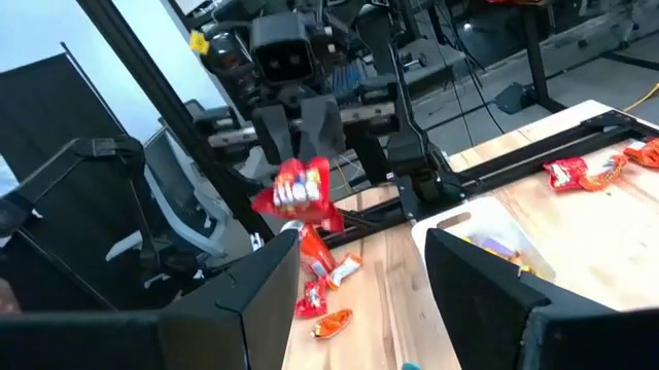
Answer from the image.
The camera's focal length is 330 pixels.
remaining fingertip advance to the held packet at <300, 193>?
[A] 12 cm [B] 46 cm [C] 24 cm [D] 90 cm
[A] 12 cm
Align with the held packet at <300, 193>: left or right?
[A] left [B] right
[A] left
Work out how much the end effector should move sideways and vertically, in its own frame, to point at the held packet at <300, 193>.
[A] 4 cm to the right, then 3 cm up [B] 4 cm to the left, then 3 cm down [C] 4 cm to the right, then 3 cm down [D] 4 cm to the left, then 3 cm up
[B] 4 cm to the left, then 3 cm down
